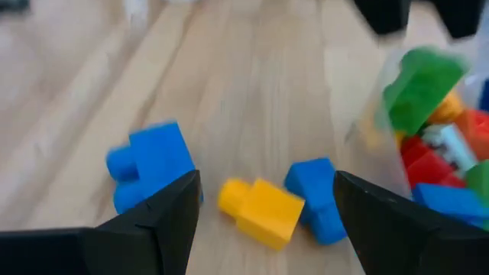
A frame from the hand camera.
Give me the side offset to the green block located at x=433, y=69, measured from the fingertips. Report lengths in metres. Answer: right: 0.121 m
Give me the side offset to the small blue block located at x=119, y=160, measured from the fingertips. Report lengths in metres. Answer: left: 0.100 m
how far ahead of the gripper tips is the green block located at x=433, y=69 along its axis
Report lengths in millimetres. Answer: roughly 83 mm
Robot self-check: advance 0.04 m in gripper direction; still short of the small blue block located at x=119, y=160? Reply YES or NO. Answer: YES
